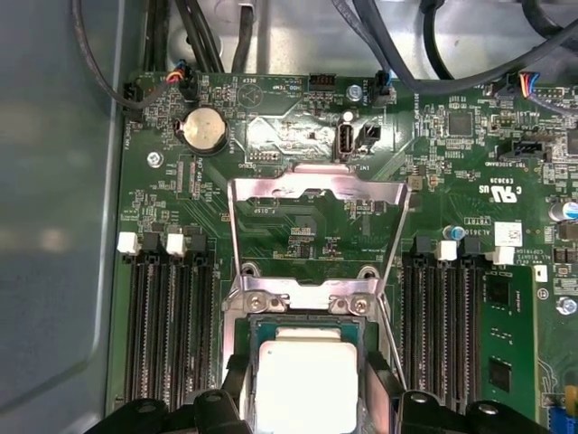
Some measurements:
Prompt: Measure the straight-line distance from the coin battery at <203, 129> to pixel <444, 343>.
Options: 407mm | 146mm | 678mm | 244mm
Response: 146mm

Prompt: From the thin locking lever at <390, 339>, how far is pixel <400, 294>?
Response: 21mm

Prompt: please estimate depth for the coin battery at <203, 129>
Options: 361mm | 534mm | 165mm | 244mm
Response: 165mm

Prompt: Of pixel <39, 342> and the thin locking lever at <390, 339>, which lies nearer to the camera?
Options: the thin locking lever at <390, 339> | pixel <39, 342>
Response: pixel <39, 342>

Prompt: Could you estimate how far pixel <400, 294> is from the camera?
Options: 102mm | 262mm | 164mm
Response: 164mm

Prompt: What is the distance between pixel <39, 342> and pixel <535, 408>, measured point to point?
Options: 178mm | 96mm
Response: 178mm

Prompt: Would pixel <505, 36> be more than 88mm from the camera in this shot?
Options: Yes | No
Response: Yes

